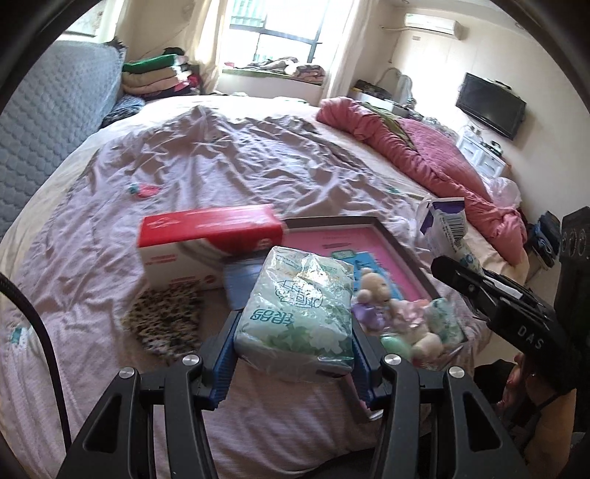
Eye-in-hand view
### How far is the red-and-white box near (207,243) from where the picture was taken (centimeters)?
It's about 23.5 cm away.

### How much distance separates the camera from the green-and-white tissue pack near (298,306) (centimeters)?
It's roughly 10.2 cm from the lens.

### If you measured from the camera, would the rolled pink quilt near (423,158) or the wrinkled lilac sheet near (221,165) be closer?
It's the wrinkled lilac sheet.

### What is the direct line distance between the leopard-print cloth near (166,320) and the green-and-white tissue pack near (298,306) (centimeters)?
The distance is about 19.5 cm.

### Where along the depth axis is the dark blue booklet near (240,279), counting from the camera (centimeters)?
23.2 cm or so.

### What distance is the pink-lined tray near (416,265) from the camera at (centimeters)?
35.6 cm from the camera.

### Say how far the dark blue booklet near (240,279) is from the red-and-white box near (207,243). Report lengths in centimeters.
Best guess: 5.5 cm.

